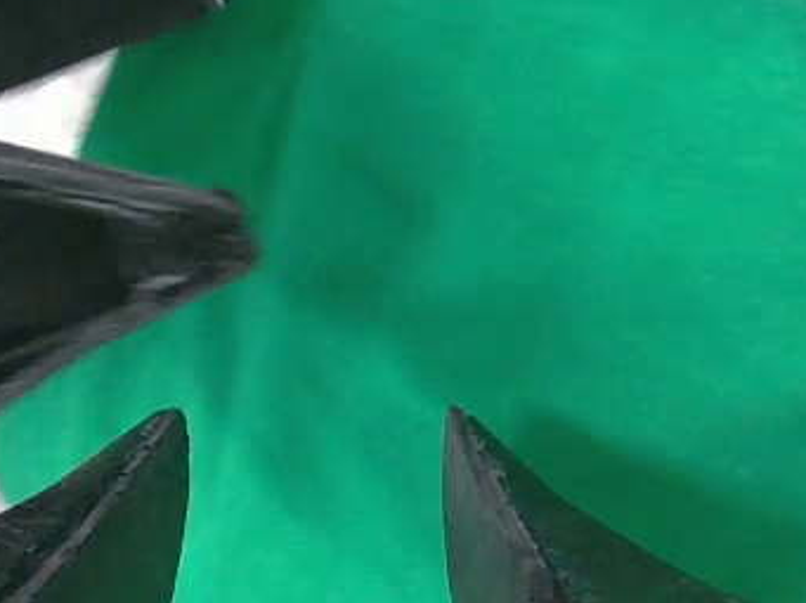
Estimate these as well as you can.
In this image, the depth of the green cloth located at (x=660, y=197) is roughly 135 mm.
The TCP must translate sideways to align with the green cloth, by 51 mm right.
